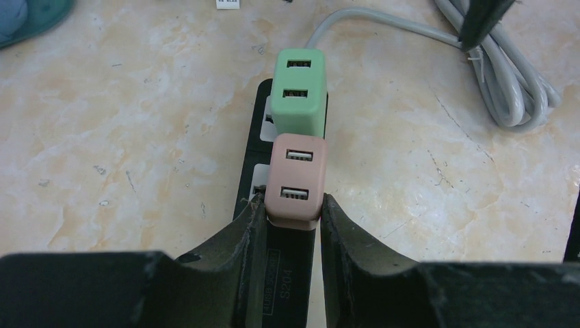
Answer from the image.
- est. length of the plug near [295, 190]: 42 millimetres
- the plug near [295, 190] depth value: 129 millimetres
- the plug near [295, 190] width: 25 millimetres
